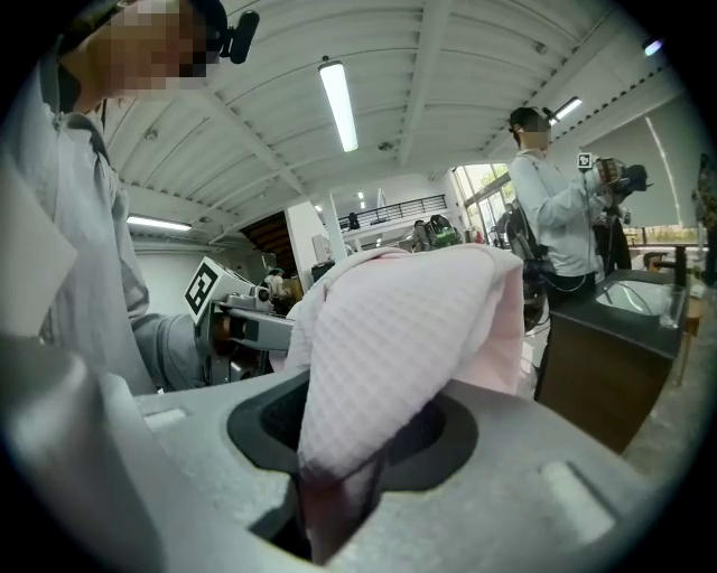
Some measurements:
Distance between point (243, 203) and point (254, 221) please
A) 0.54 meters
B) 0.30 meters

A

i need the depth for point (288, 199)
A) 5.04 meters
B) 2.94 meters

B

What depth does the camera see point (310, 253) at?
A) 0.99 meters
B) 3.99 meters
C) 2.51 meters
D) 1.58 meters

B

